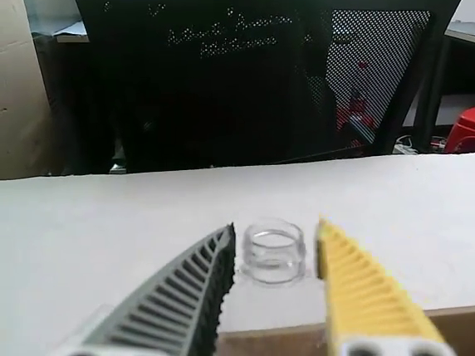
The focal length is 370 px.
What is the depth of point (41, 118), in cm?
123.3
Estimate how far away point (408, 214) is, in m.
0.366
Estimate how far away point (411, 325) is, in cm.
8.1
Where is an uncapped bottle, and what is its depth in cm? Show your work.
Location: (274, 257)
Edge pixels: (242, 252), (305, 252)
Apparent size = 305 - 242 = 63 px
Real size ≈ 5.1 cm
Distance from the camera = focal length × real size / apparent size = 370 × 5.1 / 63 = 30.0 cm
